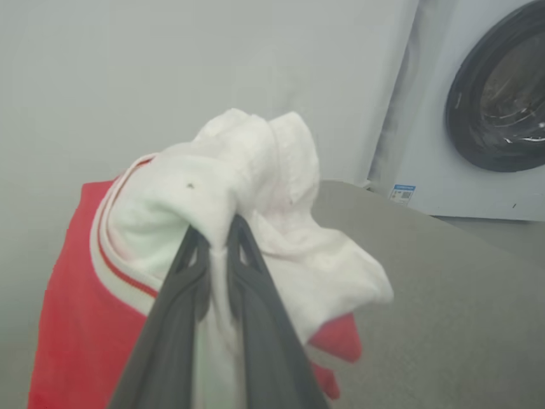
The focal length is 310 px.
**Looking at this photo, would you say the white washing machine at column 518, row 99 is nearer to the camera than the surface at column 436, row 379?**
no

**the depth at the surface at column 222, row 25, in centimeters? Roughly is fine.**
About 49 centimeters.

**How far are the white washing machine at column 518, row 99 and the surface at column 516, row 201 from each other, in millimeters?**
Roughly 379 millimeters.

